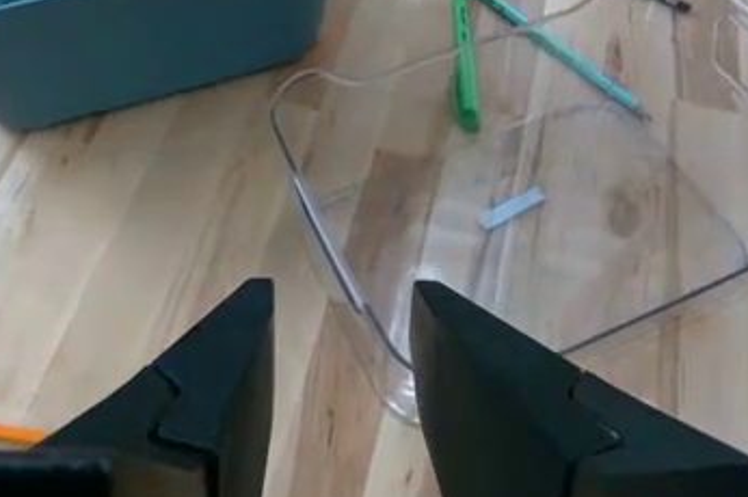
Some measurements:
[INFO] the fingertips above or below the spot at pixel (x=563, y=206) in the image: below
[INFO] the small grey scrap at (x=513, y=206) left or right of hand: right
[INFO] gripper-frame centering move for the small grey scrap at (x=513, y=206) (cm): right 12, down 9
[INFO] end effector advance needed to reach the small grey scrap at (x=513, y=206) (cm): 30
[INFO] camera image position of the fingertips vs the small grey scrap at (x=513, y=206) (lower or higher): lower
